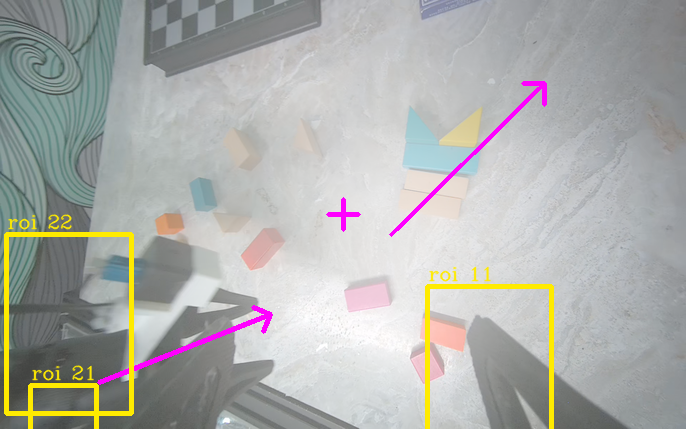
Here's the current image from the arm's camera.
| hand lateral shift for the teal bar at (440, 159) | right by 11.3 cm |
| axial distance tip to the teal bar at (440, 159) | 24.1 cm |
